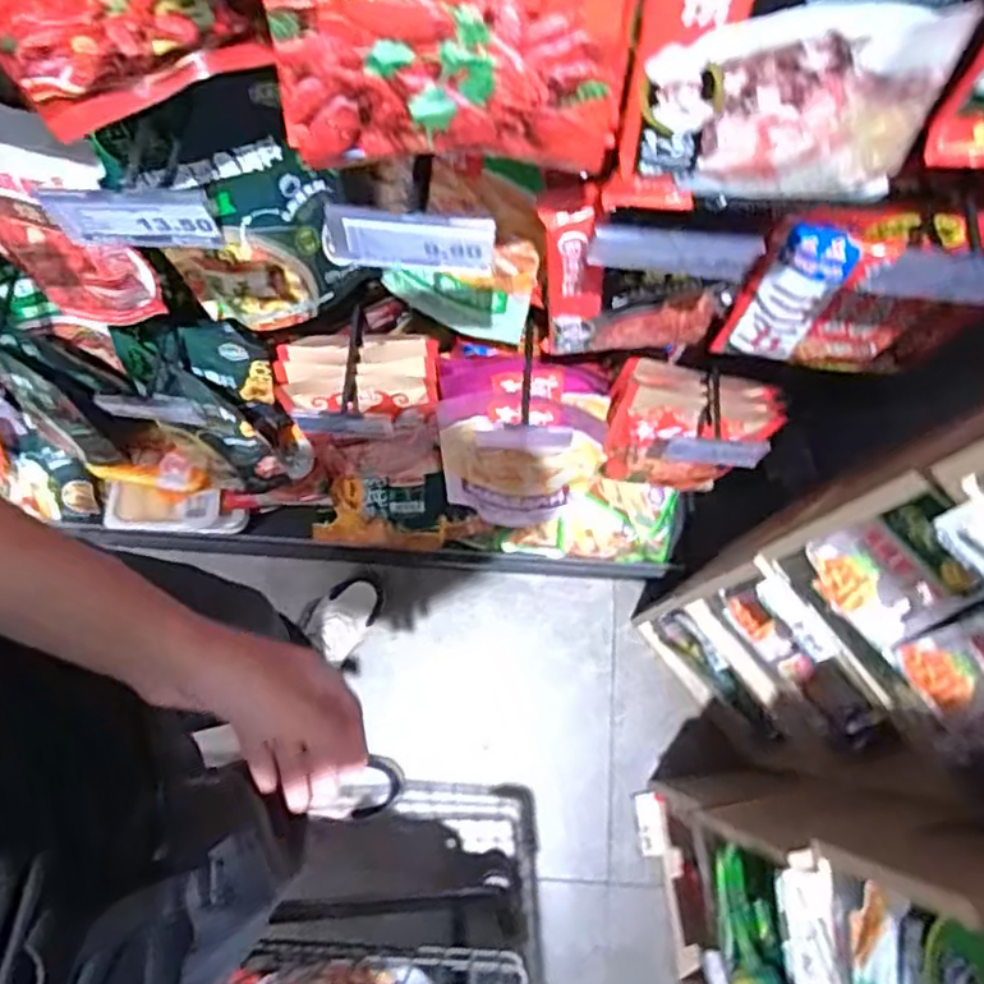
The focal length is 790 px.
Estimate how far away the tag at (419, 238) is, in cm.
48.9
